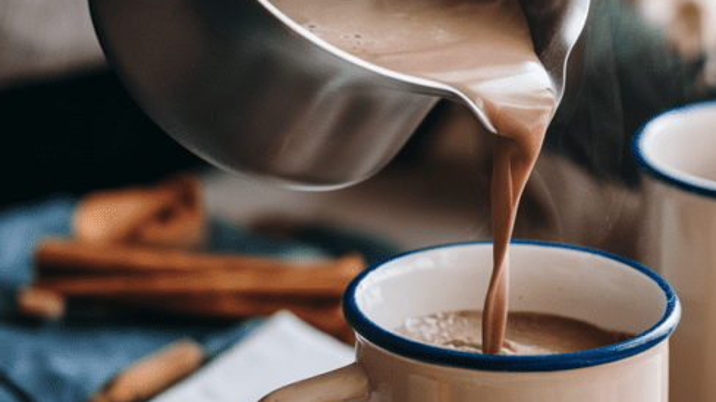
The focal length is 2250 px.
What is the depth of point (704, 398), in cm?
61.0
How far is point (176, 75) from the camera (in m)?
0.521
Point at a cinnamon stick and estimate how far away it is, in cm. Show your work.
Location: (190, 283)
Edges: (21, 289), (342, 292)
Apparent size = sqrt((342 - 21)^2 + (292 - 289)^2) = 321 px
True size: about 10.9 cm
Distance from the camera = focal length * true size / apparent size = 2250 * 10.9 / 321 = 76.4 cm
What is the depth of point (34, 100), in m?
0.984
